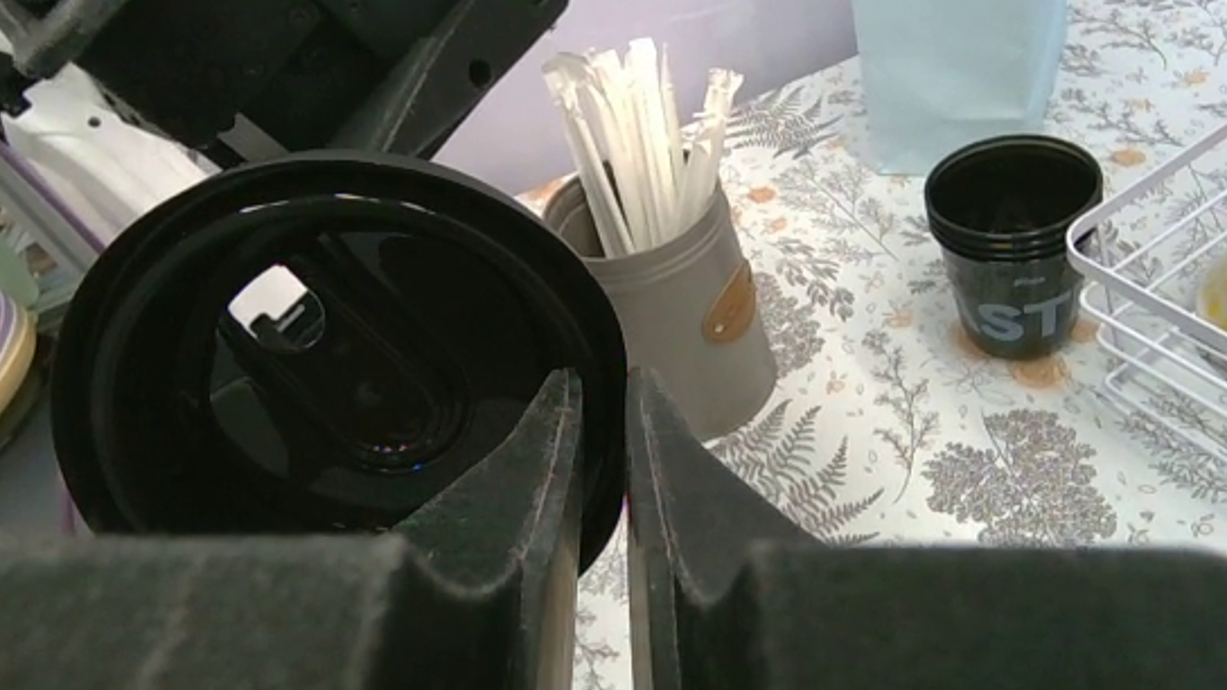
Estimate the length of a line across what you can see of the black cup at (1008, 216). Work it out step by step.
Actual size ≈ 12.5 cm
Edges: (981, 348), (1025, 136)
Size in the image = √((1025 − 981)² + (348 − 136)²) = 217 px
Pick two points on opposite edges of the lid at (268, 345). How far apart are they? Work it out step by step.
Actual size ≈ 8.6 cm
Edges: (61, 331), (625, 371)
Size in the image = √((625 − 61)² + (371 − 331)²) = 565 px
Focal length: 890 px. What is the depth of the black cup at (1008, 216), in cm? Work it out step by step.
Depth = focal length × actual size ÷ size in the image = 890 × 12.5 ÷ 217 = 51.3 cm
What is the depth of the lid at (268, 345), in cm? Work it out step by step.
Depth = focal length × actual size ÷ size in the image = 890 × 8.6 ÷ 565 = 13.5 cm
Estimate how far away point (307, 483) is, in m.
0.153
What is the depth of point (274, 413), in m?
0.149
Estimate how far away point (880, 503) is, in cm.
48.6
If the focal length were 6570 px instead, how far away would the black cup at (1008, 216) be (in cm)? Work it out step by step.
Depth = focal length × actual size ÷ size in the image = 6570 × 12.5 ÷ 217 = 378.5 cm
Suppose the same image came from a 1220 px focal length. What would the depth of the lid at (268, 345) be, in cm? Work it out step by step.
Depth = focal length × actual size ÷ size in the image = 1220 × 8.6 ÷ 565 = 18.6 cm
